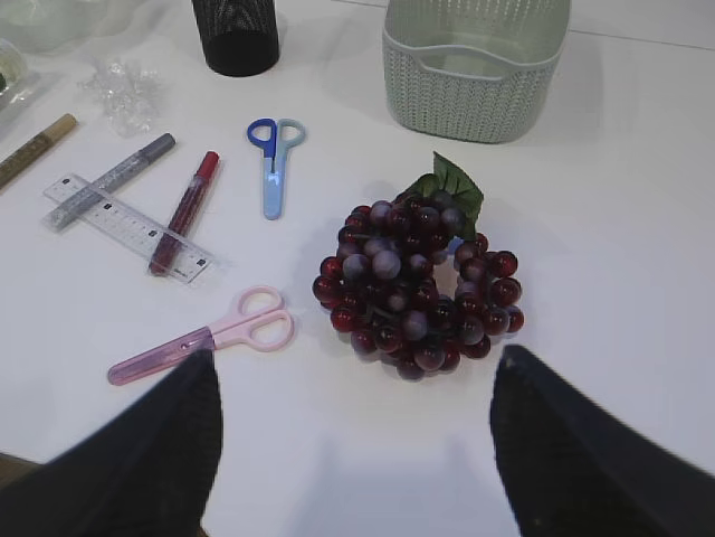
Q1. Give the 3D distance separating point 136,68 and the white counter at 625,224. In m, please. Number only.
A1. 0.496

Q2. Is the white counter at 625,224 in excess of 0.79 metres from the lens? (Y/N)
A2. N

Q3. Does point 535,369 sit beyond the 0.05 metres mark from the camera? (Y/N)
A3. Y

Q4. Tell me how far into the scene point 591,493 sits, measured from the camera. In m, please. Number only.
A4. 0.076

Q5. Would point 437,517 be farther from the viewpoint than point 655,94? (Y/N)
A5. N

Q6. What is the depth value of point 507,112, in m? Number only.
A6. 0.471

